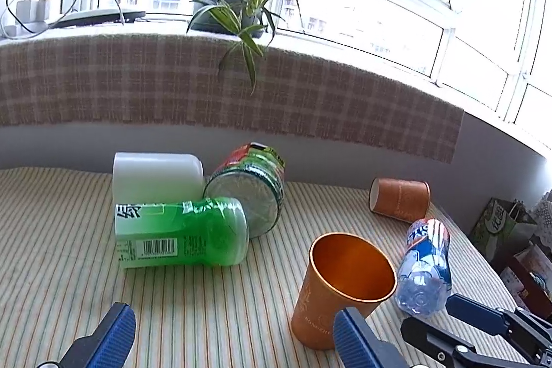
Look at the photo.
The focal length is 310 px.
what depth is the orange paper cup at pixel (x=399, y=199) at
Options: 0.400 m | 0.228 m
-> 0.400 m
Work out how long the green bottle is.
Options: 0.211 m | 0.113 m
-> 0.113 m
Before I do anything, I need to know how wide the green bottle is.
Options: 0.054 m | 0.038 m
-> 0.054 m
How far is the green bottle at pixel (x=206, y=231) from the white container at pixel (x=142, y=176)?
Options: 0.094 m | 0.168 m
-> 0.094 m
